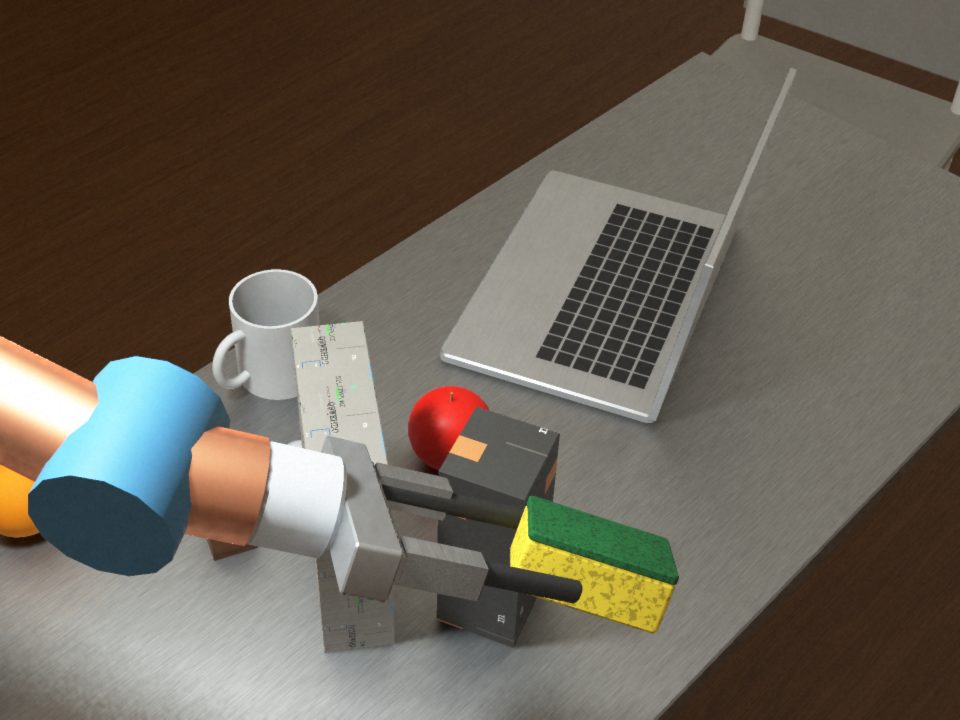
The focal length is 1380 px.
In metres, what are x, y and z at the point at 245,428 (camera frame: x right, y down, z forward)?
(-0.220, 0.064, 1.291)

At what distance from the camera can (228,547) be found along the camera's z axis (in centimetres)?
117.6

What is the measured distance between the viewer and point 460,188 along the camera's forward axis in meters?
2.819

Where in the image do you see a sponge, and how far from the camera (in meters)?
[600, 561], 0.823 meters

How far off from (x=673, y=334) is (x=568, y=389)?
0.135 metres

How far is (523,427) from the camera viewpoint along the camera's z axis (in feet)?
3.425

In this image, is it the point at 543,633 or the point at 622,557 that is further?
the point at 543,633

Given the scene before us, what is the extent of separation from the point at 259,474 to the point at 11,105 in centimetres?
246.6

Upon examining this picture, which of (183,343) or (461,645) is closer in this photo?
(461,645)

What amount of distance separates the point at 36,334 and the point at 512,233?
129.9cm

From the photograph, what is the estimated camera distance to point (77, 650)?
111.4 cm

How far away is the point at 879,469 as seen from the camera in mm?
1278

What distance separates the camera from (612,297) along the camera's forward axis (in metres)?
1.418

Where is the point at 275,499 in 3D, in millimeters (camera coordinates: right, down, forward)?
(-114, 78, 766)

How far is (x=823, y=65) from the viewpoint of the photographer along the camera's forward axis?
234.2cm

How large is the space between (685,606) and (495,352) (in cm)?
33.0

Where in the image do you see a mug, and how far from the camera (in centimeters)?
(266,344), 126.7 centimeters

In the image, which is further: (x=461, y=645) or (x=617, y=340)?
(x=617, y=340)

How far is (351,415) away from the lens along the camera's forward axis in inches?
40.05
